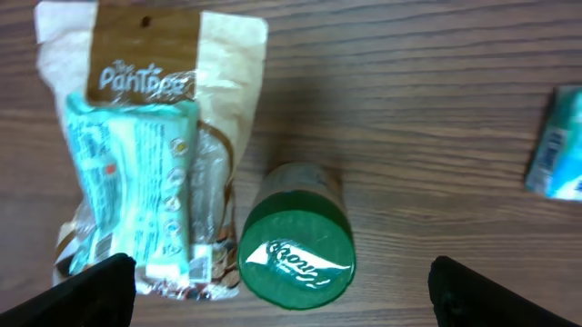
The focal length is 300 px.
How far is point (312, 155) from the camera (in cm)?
22.8
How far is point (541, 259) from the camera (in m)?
0.24
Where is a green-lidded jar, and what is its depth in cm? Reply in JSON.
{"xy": [296, 250], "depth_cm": 15.4}
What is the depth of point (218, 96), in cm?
20.3
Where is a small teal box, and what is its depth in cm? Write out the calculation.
Location: (556, 144)
Edges: (552, 90), (552, 198)
Apparent size = 198 - 90 = 108 px
Physical size ≈ 7.5 cm
Depth = focal length · physical size / apparent size = 300 · 7.5 / 108 = 20.8 cm
